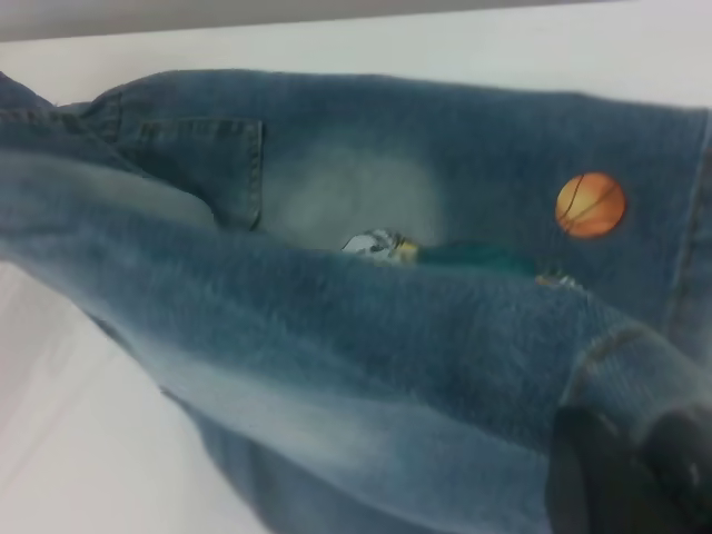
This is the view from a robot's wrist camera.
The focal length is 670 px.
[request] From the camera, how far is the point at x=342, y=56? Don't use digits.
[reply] four hundred thirty-one millimetres
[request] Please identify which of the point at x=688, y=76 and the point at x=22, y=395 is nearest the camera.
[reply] the point at x=688, y=76
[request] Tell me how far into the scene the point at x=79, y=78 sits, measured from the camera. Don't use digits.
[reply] six hundred twelve millimetres
